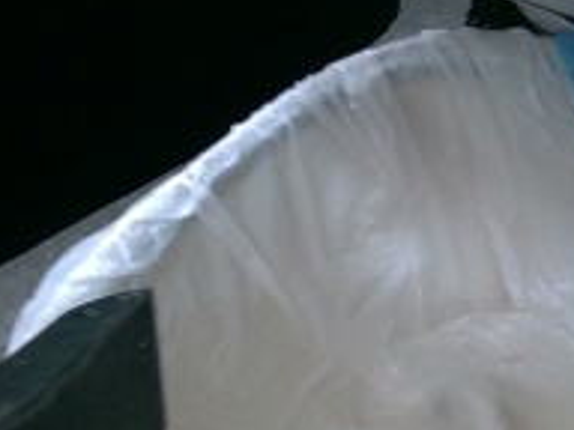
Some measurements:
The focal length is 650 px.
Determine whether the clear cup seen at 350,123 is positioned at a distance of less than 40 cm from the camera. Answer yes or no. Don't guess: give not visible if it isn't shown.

not visible

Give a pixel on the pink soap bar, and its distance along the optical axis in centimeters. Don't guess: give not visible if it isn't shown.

not visible

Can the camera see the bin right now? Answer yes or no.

Yes

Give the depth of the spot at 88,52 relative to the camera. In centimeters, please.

Around 102.3 cm

